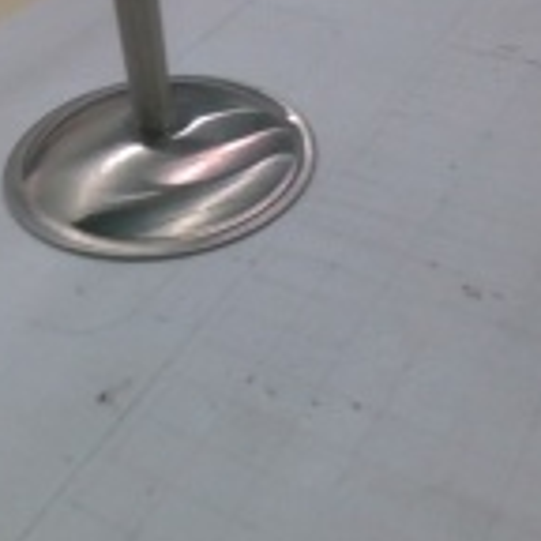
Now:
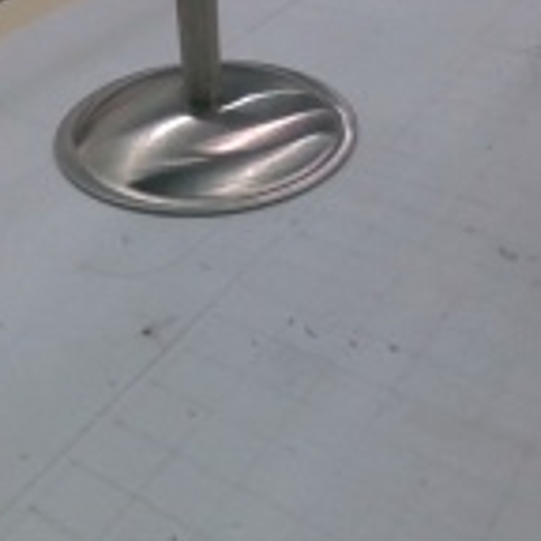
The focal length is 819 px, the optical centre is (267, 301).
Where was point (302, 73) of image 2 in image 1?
[256, 88]
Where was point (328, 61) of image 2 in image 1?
[286, 72]
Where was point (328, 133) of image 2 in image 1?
[286, 156]
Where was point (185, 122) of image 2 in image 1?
[137, 152]
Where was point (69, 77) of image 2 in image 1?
[17, 99]
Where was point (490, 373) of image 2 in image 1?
[454, 431]
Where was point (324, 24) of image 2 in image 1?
[281, 27]
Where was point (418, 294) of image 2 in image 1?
[381, 342]
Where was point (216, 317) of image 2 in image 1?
[173, 377]
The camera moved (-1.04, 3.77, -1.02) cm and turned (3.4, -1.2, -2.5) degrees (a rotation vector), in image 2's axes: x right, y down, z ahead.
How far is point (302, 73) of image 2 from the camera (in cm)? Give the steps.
In image 1: (256, 88)
Lens distortion: small
Corrected for the turn = (256, 88) rotated by (-3.4, 1.2, 2.5) degrees = (281, 139)
Shift in y = 139 − 73 = 66 px
Pixels from centre = 139 − 301 = -162 px
Depth = (focal length × move down − pixels from centre × move ahead) / shift = (819 × 3.77 − (-162) × (-1.02)) / 66 = (3087.63 − 165.24) / 66 = 2922.39 / 66 = 44.3 cm
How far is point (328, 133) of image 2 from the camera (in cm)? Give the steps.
In image 1: (286, 156)
Lens distortion: small
Corrected for the turn = (286, 156) rotated by (-3.4, 1.2, 2.5) degrees = (308, 207)
Shift in y = 207 − 133 = 74 px
Pixels from centre = 207 − 301 = -94 px
Depth = (focal length × move down − pixels from centre × move ahead) / shift = (819 × 3.77 − (-94) × (-1.02)) / 74 = (3087.63 − 95.88) / 74 = 2991.75 / 74 = 40.4 cm
